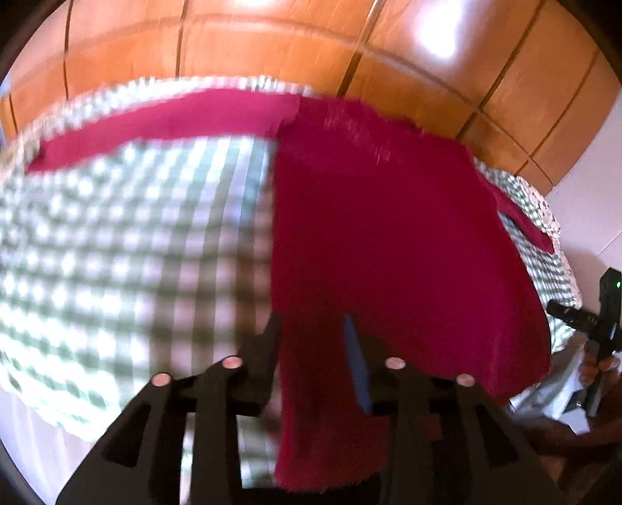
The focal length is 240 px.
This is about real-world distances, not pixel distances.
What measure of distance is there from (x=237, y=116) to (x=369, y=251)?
24.0 centimetres

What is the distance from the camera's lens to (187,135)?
0.779 feet

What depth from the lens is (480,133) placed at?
518 millimetres

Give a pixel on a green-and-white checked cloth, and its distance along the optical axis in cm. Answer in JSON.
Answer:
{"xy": [116, 241], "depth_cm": 14.4}

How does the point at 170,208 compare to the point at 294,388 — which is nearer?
the point at 294,388

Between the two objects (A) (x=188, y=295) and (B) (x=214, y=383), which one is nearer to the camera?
(B) (x=214, y=383)

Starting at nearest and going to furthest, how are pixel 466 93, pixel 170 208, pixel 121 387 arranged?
pixel 121 387 → pixel 170 208 → pixel 466 93

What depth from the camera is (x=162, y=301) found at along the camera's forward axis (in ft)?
0.448

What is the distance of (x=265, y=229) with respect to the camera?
7.50 inches

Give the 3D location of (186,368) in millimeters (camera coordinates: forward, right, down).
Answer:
(122, -74, 66)

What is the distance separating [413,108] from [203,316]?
652mm

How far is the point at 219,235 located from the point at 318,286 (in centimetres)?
8.5

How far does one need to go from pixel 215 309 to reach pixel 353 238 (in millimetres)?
125

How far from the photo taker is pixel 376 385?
0.072 meters

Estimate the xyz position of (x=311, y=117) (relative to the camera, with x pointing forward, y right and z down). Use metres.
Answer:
(0.296, 0.006, -0.204)

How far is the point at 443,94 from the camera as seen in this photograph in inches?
17.17

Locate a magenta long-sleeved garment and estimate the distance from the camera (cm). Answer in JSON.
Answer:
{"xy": [388, 232], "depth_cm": 21.5}

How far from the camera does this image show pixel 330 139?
274 mm

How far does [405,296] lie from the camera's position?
184mm
